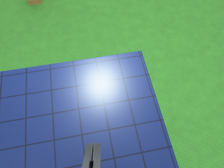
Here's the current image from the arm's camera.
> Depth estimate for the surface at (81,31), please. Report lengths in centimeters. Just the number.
150.4
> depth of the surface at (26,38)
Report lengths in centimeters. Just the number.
145.7
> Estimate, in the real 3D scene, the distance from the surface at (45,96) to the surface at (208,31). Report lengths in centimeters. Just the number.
159.3
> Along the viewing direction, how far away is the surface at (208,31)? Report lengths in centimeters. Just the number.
154.0
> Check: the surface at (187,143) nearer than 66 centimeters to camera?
Nope
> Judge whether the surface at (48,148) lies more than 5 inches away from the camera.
Yep
